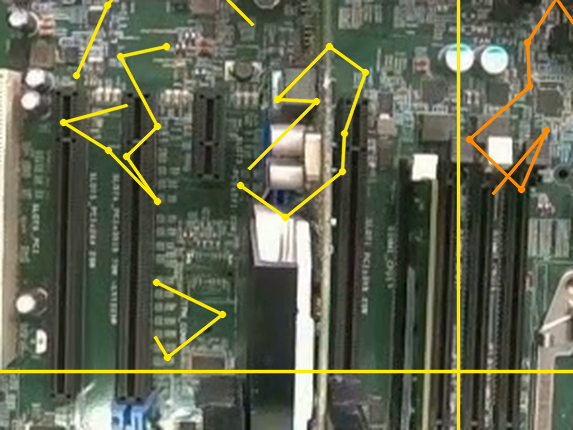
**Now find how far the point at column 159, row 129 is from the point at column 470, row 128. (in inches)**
Around 3.6 inches.

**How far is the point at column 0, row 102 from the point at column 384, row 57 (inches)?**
Around 4.3 inches.

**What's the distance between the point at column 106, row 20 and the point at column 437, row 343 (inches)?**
Around 5.3 inches.

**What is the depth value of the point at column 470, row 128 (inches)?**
Around 8.9 inches.

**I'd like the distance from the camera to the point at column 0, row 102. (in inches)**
Around 8.1 inches.

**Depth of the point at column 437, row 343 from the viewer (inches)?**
Around 9.1 inches.

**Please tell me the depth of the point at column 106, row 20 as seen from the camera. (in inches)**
Around 8.6 inches.

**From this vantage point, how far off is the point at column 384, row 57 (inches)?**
Around 8.8 inches.

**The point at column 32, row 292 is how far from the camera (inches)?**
Around 8.7 inches.

